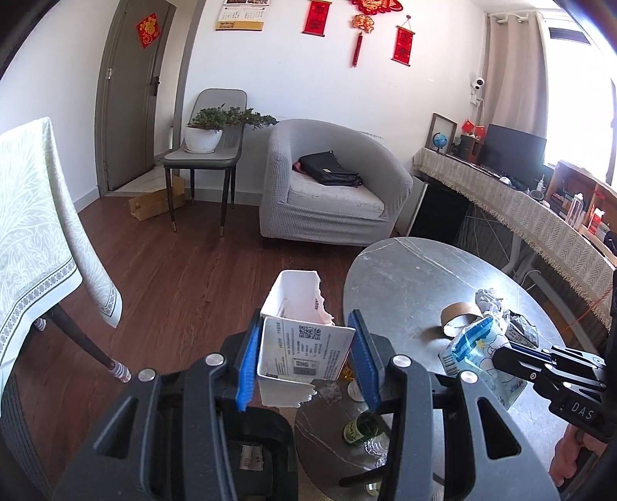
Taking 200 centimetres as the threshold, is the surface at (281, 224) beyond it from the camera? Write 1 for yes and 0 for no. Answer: 0
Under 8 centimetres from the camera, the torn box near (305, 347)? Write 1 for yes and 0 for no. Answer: 0
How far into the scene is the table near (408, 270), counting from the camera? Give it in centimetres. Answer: Around 33.6 centimetres.
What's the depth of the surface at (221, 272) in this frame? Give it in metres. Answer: Looks like 1.026 metres.
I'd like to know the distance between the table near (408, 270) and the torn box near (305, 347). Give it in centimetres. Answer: It comes to 27.8 centimetres.
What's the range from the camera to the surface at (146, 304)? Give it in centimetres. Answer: I'd estimate 76.7 centimetres.
